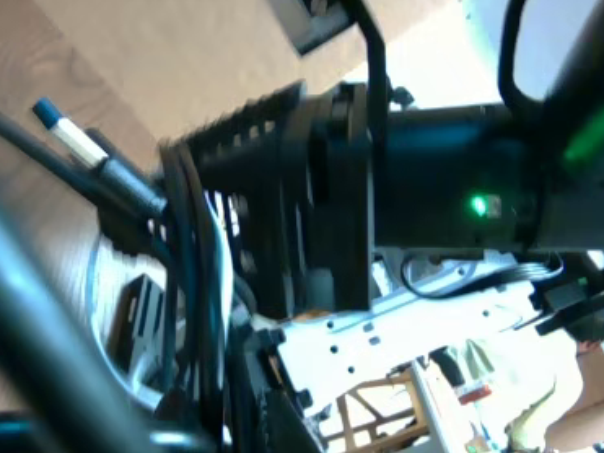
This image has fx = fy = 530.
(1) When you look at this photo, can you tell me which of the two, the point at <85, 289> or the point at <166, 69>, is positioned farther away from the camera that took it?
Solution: The point at <166, 69>
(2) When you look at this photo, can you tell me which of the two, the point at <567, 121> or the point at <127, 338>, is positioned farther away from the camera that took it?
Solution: The point at <127, 338>
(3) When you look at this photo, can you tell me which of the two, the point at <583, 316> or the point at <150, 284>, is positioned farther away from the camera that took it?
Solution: The point at <150, 284>
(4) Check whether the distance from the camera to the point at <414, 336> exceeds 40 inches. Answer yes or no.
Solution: No
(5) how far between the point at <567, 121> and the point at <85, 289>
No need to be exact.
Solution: 18 inches
